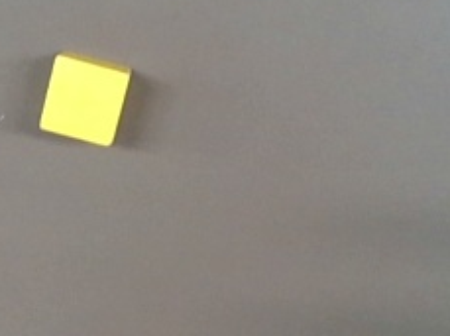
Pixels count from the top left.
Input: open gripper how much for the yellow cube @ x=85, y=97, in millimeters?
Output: About 48 mm.
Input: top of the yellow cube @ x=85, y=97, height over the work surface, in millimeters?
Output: About 48 mm.
